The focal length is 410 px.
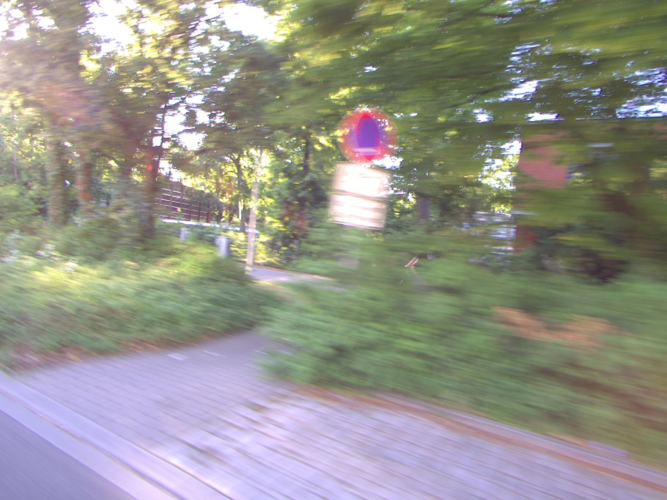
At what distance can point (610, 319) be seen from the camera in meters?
4.24

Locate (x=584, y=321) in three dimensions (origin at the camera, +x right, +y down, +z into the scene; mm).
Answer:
(2626, 717, 4233)

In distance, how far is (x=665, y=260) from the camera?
6.01 metres

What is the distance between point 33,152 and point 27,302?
115ft

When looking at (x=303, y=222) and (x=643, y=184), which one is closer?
(x=643, y=184)

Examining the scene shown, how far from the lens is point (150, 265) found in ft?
27.2

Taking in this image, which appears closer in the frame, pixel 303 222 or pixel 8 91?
pixel 8 91

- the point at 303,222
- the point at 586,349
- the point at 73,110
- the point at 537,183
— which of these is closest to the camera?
the point at 586,349

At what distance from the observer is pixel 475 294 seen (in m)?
4.51

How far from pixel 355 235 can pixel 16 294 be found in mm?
4187

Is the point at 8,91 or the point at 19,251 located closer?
the point at 8,91

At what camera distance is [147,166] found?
9.15 m

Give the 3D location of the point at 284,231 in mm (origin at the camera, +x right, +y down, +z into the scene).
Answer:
(-2416, -865, 20206)

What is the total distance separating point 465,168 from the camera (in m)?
4.64

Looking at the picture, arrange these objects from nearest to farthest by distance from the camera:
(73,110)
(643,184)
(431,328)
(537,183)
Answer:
(431,328) → (537,183) → (643,184) → (73,110)

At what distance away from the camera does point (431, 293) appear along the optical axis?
4829 mm

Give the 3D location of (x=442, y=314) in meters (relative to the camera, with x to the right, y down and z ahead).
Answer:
(1.05, 0.59, 3.89)

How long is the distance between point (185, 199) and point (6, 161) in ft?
111

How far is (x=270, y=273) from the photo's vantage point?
1742 centimetres

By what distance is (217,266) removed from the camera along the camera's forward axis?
9.19 meters

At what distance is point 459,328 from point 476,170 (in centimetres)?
172

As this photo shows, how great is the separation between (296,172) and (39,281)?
15759 millimetres

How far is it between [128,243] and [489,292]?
7216mm
